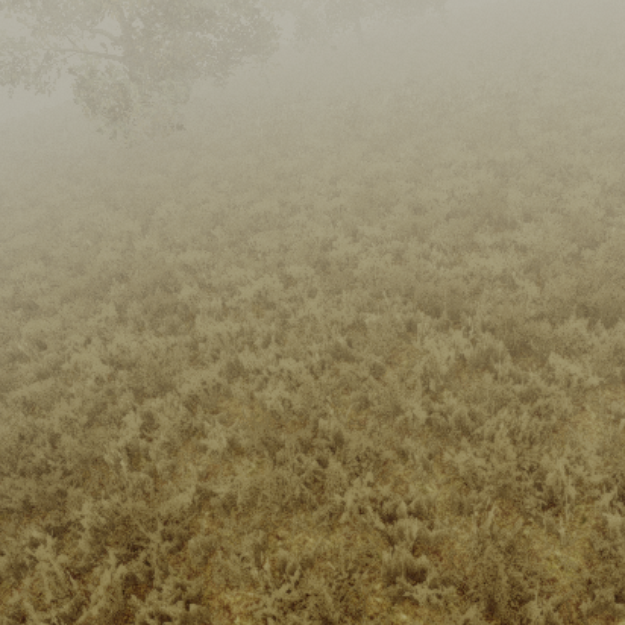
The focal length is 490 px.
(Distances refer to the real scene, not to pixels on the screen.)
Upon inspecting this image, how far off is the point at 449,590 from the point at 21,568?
13.2 feet

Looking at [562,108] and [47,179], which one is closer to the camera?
[562,108]

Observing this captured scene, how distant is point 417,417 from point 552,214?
516 centimetres

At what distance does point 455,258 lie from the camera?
791 centimetres

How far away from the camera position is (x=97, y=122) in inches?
927

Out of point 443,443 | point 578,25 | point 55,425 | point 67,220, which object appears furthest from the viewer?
point 578,25

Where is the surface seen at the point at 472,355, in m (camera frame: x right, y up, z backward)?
(1.92, -0.52, -5.87)

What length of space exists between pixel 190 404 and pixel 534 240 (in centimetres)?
574

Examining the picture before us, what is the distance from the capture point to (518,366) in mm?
5515

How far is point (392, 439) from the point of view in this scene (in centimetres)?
533

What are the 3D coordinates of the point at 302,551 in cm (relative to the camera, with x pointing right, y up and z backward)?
(-9, -203, -410)

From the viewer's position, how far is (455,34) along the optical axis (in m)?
25.6

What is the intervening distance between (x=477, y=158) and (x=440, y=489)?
25.4ft

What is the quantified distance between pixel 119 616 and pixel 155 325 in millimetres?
4541

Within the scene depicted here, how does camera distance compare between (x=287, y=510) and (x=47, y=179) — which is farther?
(x=47, y=179)

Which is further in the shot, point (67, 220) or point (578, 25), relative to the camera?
point (578, 25)

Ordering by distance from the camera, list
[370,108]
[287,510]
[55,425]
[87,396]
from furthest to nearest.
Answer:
[370,108] > [87,396] > [55,425] > [287,510]

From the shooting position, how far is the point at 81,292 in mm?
8764

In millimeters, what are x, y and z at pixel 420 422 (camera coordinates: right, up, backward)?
(1135, -1156, -5105)

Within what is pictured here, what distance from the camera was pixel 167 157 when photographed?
1532cm

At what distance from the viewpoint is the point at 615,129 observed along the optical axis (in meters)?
10.5

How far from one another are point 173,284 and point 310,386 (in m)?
4.22

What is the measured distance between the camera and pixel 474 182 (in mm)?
9625
